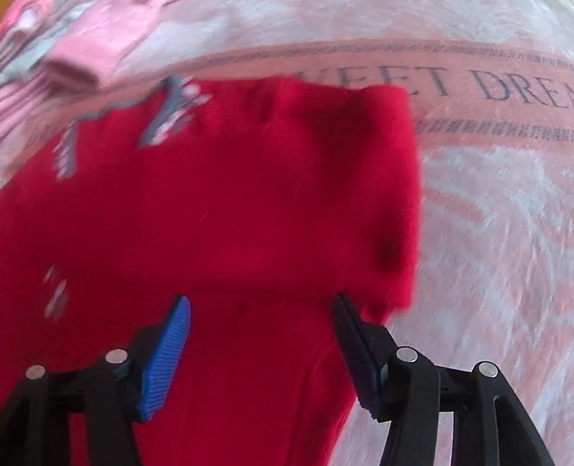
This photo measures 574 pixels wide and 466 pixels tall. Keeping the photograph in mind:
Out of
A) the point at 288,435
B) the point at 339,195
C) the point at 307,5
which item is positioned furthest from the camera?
the point at 307,5

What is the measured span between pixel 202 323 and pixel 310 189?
9.8 centimetres

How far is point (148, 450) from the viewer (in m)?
0.128

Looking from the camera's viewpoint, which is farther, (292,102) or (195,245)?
(292,102)

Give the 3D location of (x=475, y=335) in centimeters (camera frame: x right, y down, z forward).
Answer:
(10.2, 5.5, 12.8)

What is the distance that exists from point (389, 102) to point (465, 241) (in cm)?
9.4

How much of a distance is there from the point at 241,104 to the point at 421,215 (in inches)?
6.14

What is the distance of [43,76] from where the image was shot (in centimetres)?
32.5

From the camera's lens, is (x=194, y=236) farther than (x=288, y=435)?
Yes

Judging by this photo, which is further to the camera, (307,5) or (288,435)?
(307,5)

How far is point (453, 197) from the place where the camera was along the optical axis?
0.160 metres

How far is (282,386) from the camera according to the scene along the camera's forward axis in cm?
13.7

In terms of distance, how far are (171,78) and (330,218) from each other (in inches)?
7.94

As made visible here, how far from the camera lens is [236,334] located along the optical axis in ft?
0.496

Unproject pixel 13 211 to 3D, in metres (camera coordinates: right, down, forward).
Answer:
(-0.340, -0.023, 0.249)

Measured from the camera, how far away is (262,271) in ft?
0.520

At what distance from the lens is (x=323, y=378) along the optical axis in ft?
0.441

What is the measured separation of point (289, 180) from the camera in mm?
172

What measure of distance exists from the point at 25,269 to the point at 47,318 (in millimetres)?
75

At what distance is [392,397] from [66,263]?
244 mm

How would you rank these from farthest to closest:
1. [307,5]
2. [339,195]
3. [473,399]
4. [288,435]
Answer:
[307,5]
[339,195]
[288,435]
[473,399]

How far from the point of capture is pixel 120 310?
0.547 feet

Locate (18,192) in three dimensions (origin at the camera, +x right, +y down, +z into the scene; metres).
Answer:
(-0.347, -0.050, 0.261)
